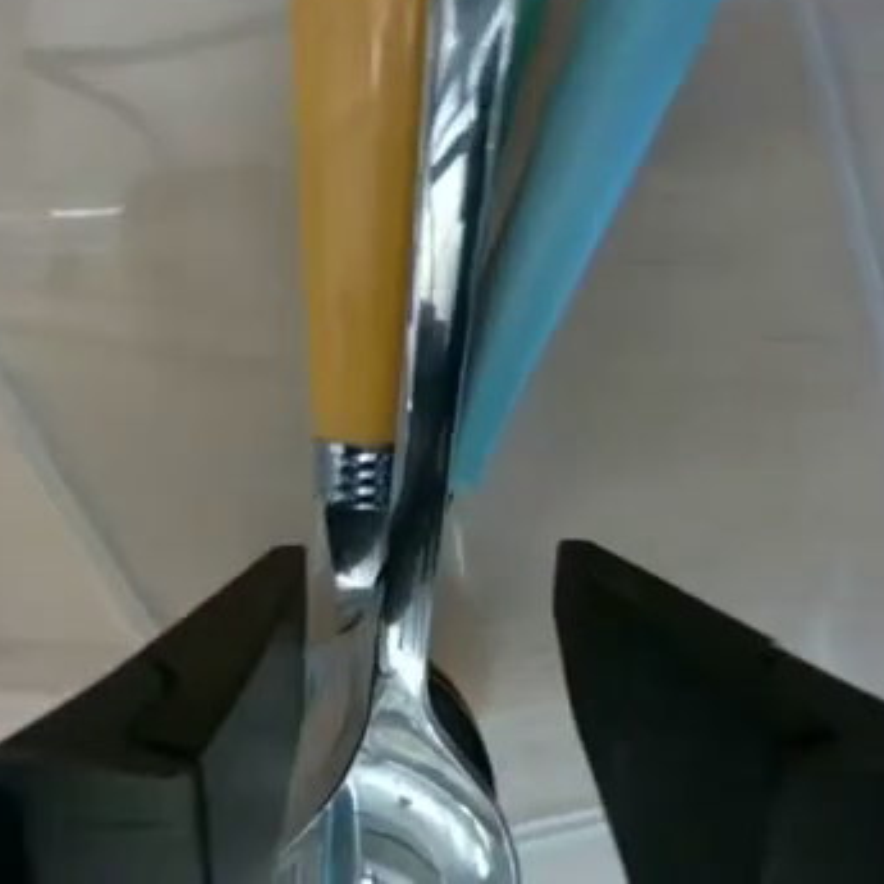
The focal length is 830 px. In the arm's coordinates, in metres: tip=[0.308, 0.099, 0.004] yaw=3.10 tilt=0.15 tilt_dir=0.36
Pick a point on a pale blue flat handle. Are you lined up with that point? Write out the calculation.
Pale blue flat handle: at (580, 193)
Where the gripper would land: (435, 575)
Gap right in the picture ≈ 0.014 m
Gap up in the picture ≈ 0.049 m
Picture right, in the arm's axes = (cos(yaw), sin(yaw)) = (cos(3.10), sin(3.10)) = (-0.999, 0.042)
Picture up, in the arm's axes = (-sin(yaw), cos(yaw)) = (-0.042, -0.999)
Move = gap right × picture right + gap up × picture up = 0.014 × (-0.999, 0.042) + 0.049 × (-0.042, -0.999) = (-0.016, -0.048) m
Goal = tip + move = (0.308, 0.099) + (-0.016, -0.048) = (0.292, 0.051) m
Distance to move = √((-0.016)² + (-0.048)²) = 0.051 m
Lined up (within 0.02 m)? 0.051 ≥ 0.02, so no
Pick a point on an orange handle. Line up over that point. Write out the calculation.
Orange handle: at (360, 219)
Where the gripper would land: (435, 575)
Gap right in the picture ≈ -0.008 m
Gap up in the picture ≈ 0.047 m
Picture right, in the arm's axes = (cos(yaw), sin(yaw)) = (cos(3.10), sin(3.10)) = (-0.999, 0.042)
Picture up, in the arm's axes = (-sin(yaw), cos(yaw)) = (-0.042, -0.999)
Move = gap right × picture right + gap up × picture up = -0.008 × (-0.999, 0.042) + 0.047 × (-0.042, -0.999) = (0.006, -0.047) m
Goal = tip + move = (0.308, 0.099) + (0.006, -0.047) = (0.314, 0.052) m
Distance to move = √(0.006² + (-0.047)²) = 0.047 m
Already lined up (within 0.02 m)? 0.047 ≥ 0.02, so no
